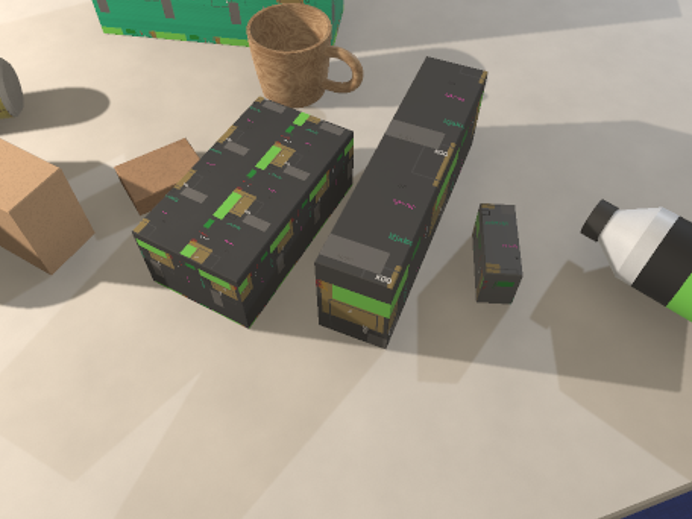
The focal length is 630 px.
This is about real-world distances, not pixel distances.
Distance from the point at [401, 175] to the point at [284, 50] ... 24.9 cm
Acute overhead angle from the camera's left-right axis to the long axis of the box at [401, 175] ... 67 deg
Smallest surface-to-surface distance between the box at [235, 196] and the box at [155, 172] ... 1.9 cm
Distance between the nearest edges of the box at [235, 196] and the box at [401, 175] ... 2.9 cm
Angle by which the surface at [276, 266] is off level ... 90 deg
